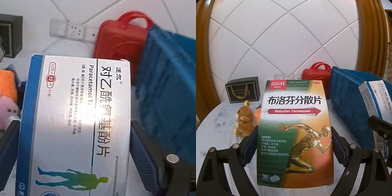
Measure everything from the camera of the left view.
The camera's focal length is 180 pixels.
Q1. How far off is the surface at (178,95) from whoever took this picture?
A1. Roughly 0.295 m.

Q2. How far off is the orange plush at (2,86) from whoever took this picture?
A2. Roughly 0.431 m.

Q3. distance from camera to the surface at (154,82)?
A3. Roughly 0.403 m.

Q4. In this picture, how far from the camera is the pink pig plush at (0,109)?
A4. Roughly 0.375 m.

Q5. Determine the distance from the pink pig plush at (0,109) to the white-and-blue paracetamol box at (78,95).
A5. Roughly 0.347 m.

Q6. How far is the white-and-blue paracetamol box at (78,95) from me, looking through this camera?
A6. Roughly 0.108 m.

